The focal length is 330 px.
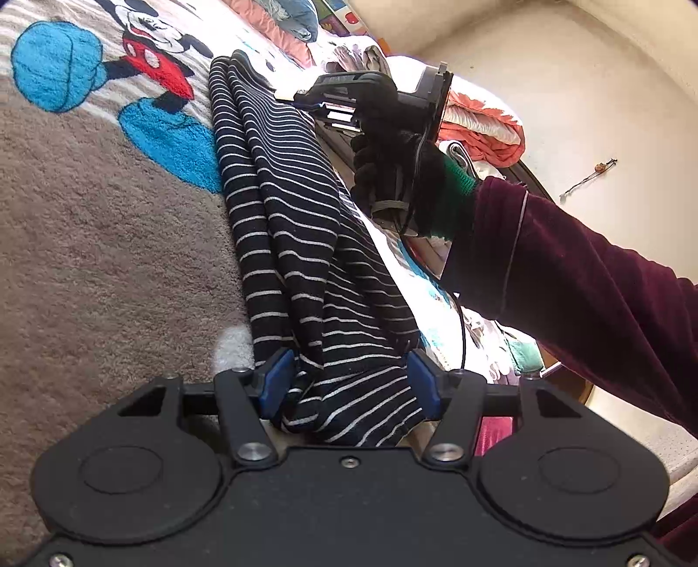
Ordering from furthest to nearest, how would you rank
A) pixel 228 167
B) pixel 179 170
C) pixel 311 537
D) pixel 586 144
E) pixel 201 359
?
pixel 586 144 > pixel 228 167 > pixel 179 170 > pixel 201 359 > pixel 311 537

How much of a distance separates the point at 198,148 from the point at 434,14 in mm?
2169

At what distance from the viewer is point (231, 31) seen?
0.518 metres

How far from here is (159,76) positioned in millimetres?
189

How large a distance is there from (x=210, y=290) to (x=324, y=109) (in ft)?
0.926

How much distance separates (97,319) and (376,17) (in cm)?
208.7

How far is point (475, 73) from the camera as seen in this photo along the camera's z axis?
156.8cm

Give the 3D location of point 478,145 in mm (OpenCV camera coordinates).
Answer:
(483, -515, 1090)

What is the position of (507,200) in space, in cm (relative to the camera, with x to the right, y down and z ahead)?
(14.0, -7.2, 26.2)

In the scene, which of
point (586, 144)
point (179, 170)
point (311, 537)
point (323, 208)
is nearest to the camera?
point (311, 537)

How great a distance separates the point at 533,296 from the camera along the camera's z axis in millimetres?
258

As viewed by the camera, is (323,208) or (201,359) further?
(323,208)

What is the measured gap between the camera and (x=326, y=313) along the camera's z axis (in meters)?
0.213

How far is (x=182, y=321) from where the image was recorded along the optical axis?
0.121 metres

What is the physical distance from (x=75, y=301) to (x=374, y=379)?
180mm

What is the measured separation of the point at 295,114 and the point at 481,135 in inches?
39.24

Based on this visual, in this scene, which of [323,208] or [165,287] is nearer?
[165,287]

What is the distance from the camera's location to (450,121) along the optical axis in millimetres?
1039

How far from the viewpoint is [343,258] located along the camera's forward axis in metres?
0.278

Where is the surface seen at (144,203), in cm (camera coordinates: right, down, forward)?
(-9.8, -3.7, 13.0)

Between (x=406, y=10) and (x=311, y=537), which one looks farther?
(x=406, y=10)

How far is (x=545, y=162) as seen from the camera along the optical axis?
1324 millimetres

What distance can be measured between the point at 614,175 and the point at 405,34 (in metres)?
1.483
